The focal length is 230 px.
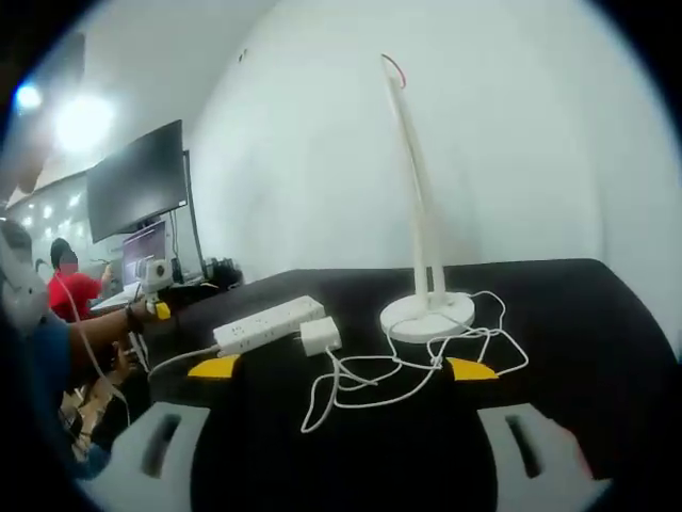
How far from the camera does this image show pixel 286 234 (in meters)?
1.053

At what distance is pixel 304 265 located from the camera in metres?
1.018

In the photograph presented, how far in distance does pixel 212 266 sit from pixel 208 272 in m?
0.056

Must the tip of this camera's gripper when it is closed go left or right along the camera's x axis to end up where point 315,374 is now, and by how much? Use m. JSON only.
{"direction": "left", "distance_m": 0.042}

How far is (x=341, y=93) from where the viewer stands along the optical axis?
664 mm

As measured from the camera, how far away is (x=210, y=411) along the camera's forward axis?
0.186 ft

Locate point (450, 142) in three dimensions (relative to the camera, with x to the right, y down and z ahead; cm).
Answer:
(29.0, -31.1, 49.7)

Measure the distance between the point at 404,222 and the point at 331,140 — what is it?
40.7 cm

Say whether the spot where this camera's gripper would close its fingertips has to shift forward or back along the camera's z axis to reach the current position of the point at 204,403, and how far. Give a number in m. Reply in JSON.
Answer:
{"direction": "back", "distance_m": 0.068}

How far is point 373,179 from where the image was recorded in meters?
0.683

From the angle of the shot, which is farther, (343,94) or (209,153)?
(209,153)

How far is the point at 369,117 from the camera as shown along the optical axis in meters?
0.631

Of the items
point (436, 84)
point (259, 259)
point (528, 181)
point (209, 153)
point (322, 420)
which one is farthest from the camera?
point (209, 153)

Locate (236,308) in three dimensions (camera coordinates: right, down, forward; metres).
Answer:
(-0.293, 0.139, 0.561)

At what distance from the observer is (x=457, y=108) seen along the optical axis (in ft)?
1.473

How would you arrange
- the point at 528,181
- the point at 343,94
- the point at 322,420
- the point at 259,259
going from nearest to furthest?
the point at 322,420 → the point at 528,181 → the point at 343,94 → the point at 259,259

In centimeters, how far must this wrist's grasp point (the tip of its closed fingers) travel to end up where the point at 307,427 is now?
10.5

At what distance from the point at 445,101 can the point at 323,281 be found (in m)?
0.662

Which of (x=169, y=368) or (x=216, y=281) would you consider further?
(x=216, y=281)

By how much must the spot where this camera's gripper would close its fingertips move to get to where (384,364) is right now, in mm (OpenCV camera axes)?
(36, 65, 106)

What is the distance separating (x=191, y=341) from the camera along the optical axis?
14.30 inches

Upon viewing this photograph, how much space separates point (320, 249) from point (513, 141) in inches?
30.98

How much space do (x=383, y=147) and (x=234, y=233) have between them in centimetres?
124.9

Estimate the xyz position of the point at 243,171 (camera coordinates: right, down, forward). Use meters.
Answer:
(-0.612, -0.539, 1.228)

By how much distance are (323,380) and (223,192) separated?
1690mm

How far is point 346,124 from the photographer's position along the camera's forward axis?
690mm

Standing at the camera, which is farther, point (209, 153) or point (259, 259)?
point (209, 153)
